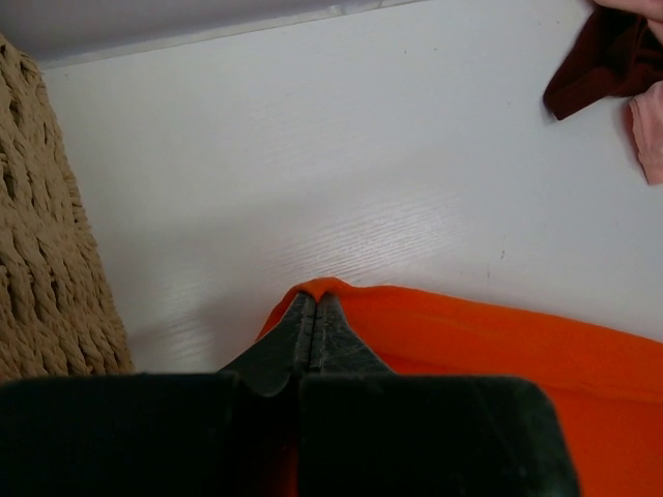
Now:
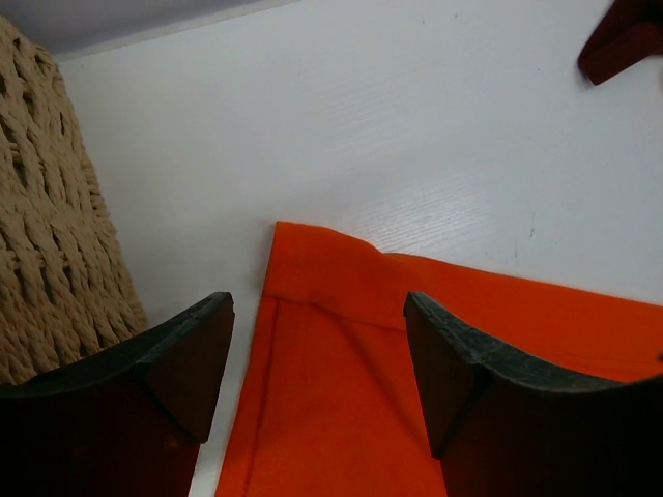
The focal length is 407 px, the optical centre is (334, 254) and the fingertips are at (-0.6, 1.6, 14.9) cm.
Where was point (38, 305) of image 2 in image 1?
[29, 323]
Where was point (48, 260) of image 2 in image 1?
[37, 275]
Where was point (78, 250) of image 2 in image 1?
[63, 264]
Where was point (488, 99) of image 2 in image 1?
[464, 128]
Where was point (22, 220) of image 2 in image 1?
[11, 233]
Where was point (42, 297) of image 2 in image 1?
[32, 314]
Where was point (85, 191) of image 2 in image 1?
[68, 202]
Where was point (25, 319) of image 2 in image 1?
[16, 337]
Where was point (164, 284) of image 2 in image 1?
[145, 299]
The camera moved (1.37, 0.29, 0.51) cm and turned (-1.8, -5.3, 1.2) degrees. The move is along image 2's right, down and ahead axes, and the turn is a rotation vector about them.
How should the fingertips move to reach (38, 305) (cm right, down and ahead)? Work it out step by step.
Match in image 1: (29, 323)
Lens distortion: small
Without the rotation = (29, 323) rotated by (1.8, 5.3, -1.2) degrees = (87, 312)
Parallax in x = 87 − 38 = 49 px
Pixels from centre = 87 − 334 = -247 px
Depth = (focal length × move right − pixels from centre × move ahead) ÷ parallax = (407 × 1.37 − (-247) × 0.51) ÷ 49 = (557.59 − (-125.97)) ÷ 49 = 683.56 ÷ 49 = 14.0 cm
Right of the camera = (x − centre x) × depth ÷ focal length = (38 − 334) × 14.0 ÷ 407 = -10.2 cm
Down from the camera = (y − centre y) × depth ÷ focal length = (305 − 254) × 14.0 ÷ 407 = 1.8 cm
Offset = (right, down, depth) − fingertips = (-10.2, 1.8, 14.0) − (-0.6, 1.6, 14.9) = (-9.6, 0.2, -0.9) cm
Would the fingertips close on that exact spot? no
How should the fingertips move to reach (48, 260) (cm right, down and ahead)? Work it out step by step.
Match in image 1: (37, 275)
Lens distortion: small
Without the rotation = (37, 275) rotated by (1.8, 5.3, -1.2) degrees = (92, 267)
Parallax in x = 92 − 48 = 44 px
Pixels from centre = 92 − 334 = -242 px
Depth = (focal length × move right − pixels from centre × move ahead) ÷ parallax = (407 × 1.37 − (-242) × 0.51) ÷ 44 = (557.59 − (-123.42)) ÷ 44 = 681.01 ÷ 44 = 15.5 cm
Right of the camera ≈ -11.1 cm
Down from the camera ≈ 0.2 cm
Offset = (right, down, depth) − fingertips = (-11.1, 0.2, 15.5) − (-0.6, 1.6, 14.9) = (-10.5, -1.4, 0.6) cm
Would the fingertips close on that exact spot? no
